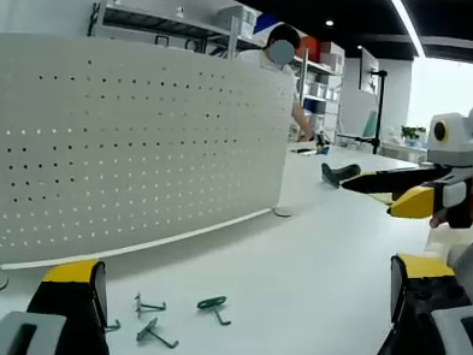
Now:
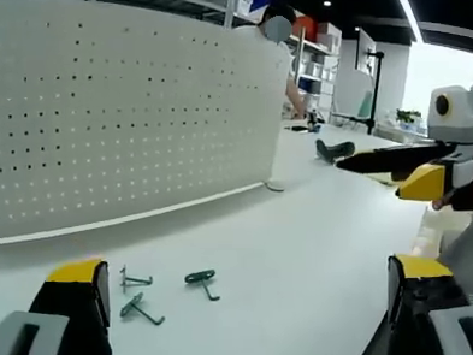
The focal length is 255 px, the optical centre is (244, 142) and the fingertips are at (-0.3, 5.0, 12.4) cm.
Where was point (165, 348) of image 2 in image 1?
out of view
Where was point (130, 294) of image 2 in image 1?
[145, 319]
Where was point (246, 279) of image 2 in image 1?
[255, 305]
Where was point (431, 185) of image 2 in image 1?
[421, 205]
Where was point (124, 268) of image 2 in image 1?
[138, 296]
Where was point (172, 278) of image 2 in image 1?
[185, 304]
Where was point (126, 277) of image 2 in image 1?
[141, 304]
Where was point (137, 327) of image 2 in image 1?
[152, 351]
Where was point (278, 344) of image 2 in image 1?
out of view
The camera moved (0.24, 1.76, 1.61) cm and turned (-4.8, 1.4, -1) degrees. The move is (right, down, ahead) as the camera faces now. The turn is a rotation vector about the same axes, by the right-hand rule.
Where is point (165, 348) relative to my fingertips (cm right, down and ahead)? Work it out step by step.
Match in image 1: out of view, so can't triangulate
Estimated depth ≈ 19.6 cm
Right of the camera ≈ -8.4 cm
Down from the camera ≈ 21.9 cm
From the fingertips = (right, down, depth) - fingertips = (-8.4, 21.9, 19.6) - (-0.3, 5.0, 12.4) = (-8.1, 16.9, 7.2) cm
Between the fingers? no
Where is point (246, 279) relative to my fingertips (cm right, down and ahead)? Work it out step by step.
Match in image 1: (255, 305)
Lens distortion: too large to triangulate
Estimated depth ≈ 32.9 cm
Right of the camera ≈ 0.2 cm
Down from the camera ≈ 19.7 cm
From the fingertips = (right, down, depth) - fingertips = (0.2, 19.7, 32.9) - (-0.3, 5.0, 12.4) = (0.5, 14.7, 20.5) cm
Between the fingers? no
